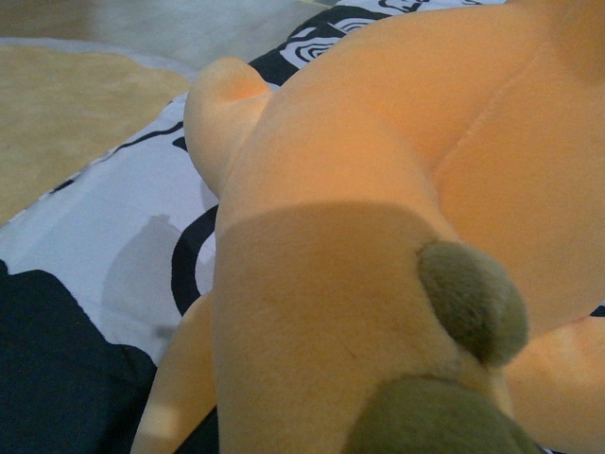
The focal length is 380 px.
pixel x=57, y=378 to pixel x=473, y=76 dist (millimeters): 162
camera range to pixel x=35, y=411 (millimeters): 126
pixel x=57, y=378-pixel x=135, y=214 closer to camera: pixel x=57, y=378
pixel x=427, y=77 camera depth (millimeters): 90
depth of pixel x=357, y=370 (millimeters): 64
